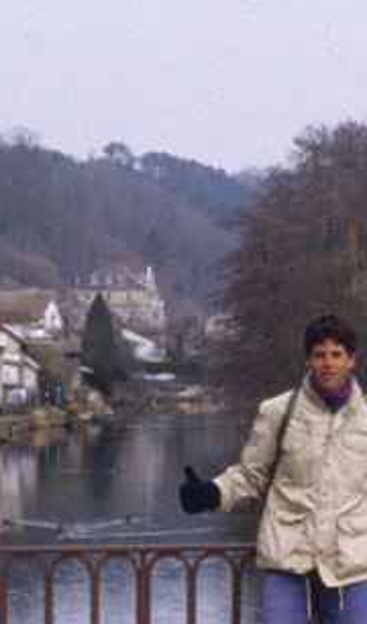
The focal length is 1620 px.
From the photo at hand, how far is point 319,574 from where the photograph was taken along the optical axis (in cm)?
712

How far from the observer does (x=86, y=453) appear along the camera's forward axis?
64.6m

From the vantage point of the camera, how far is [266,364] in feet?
196

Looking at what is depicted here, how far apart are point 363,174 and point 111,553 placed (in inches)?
2704

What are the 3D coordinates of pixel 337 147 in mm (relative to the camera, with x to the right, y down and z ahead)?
(7001, -7462, 73542)

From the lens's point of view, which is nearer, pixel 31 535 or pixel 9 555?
pixel 9 555

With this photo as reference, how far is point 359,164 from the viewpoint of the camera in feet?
246

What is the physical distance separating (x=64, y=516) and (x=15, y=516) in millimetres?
1170

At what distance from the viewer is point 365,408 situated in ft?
23.8

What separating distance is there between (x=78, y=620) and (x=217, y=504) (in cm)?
1410

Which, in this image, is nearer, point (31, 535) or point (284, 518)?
point (284, 518)

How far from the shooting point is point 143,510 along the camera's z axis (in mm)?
37787

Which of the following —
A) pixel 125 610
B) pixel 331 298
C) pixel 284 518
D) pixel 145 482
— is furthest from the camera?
pixel 331 298

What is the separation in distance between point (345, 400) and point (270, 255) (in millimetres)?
57548

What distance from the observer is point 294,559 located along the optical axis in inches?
280

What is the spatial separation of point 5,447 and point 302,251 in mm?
16015

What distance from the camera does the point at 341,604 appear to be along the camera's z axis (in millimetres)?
7171

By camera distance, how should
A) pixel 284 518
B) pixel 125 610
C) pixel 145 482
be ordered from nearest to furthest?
pixel 284 518, pixel 125 610, pixel 145 482

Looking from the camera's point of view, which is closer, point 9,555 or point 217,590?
point 9,555

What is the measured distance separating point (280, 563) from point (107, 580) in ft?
62.8

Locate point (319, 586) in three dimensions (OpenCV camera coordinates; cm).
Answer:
(62, 125, 736)

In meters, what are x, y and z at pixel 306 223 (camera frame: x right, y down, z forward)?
(5.03, -3.62, 65.94)

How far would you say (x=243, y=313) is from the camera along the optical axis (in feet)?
211
